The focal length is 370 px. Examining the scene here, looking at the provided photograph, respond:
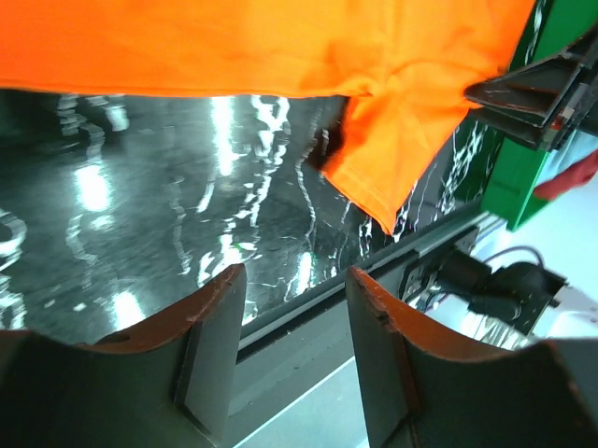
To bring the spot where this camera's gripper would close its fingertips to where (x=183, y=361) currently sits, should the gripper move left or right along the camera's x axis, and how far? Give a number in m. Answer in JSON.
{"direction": "left", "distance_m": 0.021}

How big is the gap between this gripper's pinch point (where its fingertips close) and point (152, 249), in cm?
10.7

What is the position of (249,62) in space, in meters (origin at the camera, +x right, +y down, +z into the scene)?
(-0.028, -0.090, 0.198)

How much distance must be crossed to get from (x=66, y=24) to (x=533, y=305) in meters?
0.498

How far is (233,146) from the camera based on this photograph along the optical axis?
0.719ft

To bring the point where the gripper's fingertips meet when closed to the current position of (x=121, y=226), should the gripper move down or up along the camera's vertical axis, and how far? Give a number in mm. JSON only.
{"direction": "up", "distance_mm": 20}

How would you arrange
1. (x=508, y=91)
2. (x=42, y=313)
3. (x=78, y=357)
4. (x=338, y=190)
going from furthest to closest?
(x=508, y=91) → (x=338, y=190) → (x=42, y=313) → (x=78, y=357)

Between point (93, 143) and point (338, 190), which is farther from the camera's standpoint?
point (338, 190)

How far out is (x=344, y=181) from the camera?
0.288m

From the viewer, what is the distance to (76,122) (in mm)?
160

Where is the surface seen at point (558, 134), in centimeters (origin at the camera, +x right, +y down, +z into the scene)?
(24.4, -8.8, 34.0)

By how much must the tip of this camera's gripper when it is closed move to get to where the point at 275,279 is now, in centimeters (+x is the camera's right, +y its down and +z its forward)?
(-1.9, 2.4, 15.5)

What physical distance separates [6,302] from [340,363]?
377 mm

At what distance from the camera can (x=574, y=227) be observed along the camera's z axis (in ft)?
2.235

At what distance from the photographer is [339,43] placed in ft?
0.764

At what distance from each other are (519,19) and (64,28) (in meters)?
0.393

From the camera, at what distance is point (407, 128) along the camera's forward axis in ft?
1.027

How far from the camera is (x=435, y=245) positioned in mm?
509

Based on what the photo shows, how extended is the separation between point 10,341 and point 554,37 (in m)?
0.566

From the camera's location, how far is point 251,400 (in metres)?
0.359

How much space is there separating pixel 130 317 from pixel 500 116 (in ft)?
1.262

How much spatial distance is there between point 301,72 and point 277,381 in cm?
29.9

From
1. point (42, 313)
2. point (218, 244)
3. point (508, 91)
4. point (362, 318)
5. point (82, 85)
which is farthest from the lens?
point (508, 91)

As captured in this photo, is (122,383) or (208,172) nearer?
(122,383)

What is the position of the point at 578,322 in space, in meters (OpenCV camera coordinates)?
(0.310, 0.106, 0.401)

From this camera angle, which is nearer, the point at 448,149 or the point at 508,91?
the point at 508,91

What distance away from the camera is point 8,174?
0.152 meters
